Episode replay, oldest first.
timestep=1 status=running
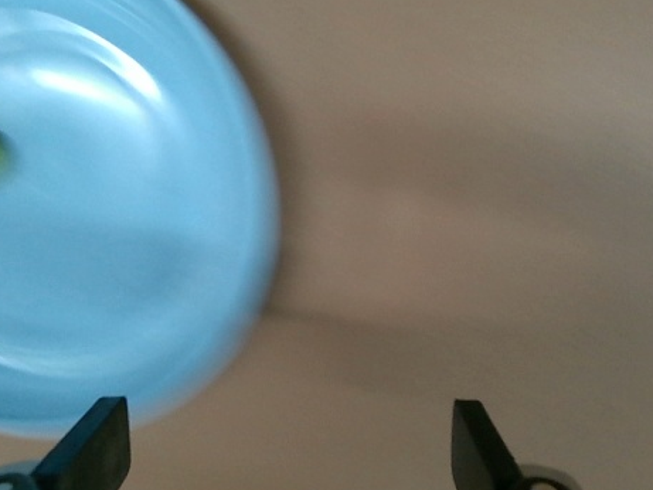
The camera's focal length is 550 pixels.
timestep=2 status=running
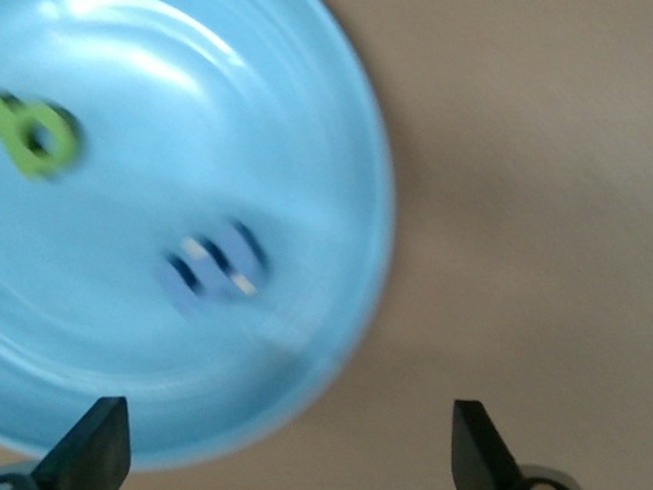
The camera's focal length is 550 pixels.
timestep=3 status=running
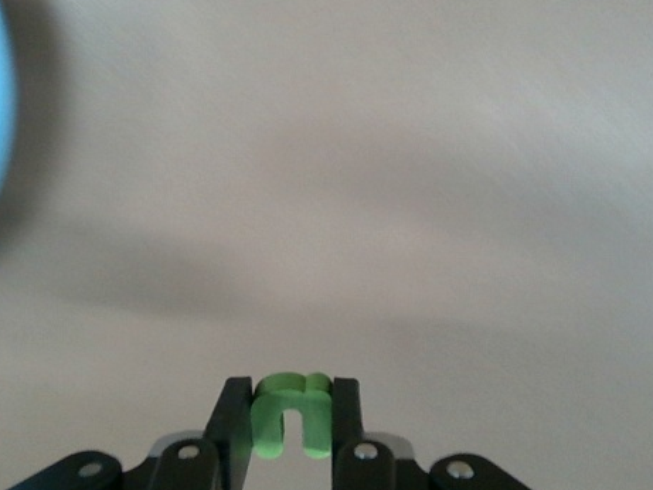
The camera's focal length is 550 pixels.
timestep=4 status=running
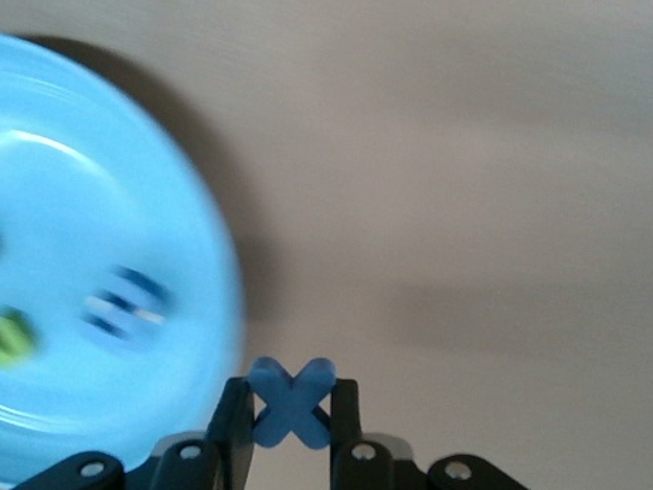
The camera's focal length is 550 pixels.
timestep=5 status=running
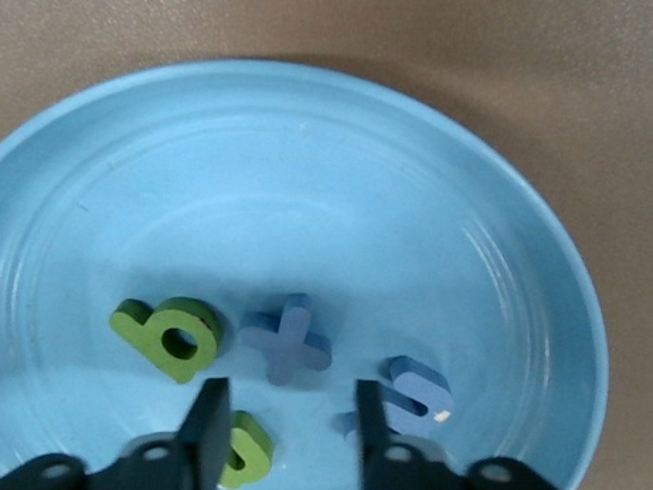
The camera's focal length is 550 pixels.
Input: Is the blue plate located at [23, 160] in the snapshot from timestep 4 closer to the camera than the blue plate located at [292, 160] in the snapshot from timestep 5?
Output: No.
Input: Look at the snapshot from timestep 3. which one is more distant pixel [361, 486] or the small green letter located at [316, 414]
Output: The small green letter located at [316, 414].
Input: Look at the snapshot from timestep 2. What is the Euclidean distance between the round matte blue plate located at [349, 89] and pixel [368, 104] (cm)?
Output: About 0.9 cm.
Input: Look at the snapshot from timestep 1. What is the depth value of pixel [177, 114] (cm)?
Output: About 21.1 cm.
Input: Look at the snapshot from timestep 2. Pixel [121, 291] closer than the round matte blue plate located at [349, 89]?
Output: No.
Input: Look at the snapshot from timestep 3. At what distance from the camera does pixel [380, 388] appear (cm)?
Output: About 26.0 cm.
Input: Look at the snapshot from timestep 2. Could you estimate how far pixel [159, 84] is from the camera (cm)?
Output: About 18.5 cm.
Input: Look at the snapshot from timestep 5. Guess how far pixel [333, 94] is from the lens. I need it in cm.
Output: About 12.8 cm.
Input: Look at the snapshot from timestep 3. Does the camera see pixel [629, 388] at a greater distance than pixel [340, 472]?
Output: Yes.
